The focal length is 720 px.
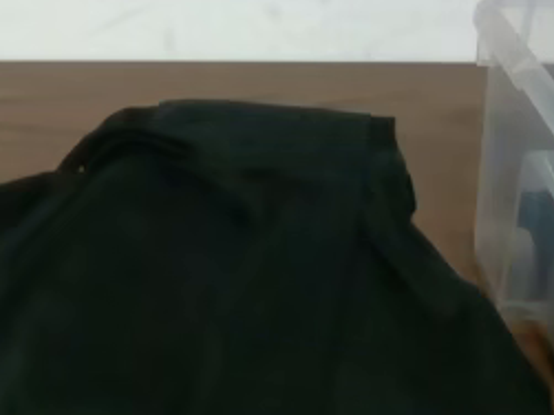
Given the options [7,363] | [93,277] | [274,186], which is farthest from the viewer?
[274,186]

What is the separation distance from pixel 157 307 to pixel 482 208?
0.189 meters

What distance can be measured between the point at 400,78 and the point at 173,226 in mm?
316

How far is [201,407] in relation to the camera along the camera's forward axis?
0.254 metres

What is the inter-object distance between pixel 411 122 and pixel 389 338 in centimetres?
26.8

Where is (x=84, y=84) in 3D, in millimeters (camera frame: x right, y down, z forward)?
(-155, -98, 564)

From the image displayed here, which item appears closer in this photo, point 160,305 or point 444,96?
point 160,305

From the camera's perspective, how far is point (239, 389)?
0.856 feet

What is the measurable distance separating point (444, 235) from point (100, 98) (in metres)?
0.285

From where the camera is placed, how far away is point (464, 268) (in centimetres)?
39.0

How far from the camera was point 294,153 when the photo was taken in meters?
0.387

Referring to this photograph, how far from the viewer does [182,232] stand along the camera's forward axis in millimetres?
328

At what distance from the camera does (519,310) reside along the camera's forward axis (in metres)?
0.355

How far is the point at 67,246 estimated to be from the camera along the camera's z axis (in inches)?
12.38

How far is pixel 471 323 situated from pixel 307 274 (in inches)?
2.71

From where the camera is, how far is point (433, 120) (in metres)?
0.529

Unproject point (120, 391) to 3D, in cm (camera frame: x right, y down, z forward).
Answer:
(-5.6, 6.5, 25.6)

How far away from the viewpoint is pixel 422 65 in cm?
61.0

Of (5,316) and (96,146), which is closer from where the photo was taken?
(5,316)

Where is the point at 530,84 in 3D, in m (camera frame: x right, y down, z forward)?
(0.097, -0.047, 0.279)

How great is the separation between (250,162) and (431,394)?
157mm

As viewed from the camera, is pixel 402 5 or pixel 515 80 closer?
pixel 515 80

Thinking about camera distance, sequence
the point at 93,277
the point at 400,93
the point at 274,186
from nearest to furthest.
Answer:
the point at 93,277 → the point at 274,186 → the point at 400,93
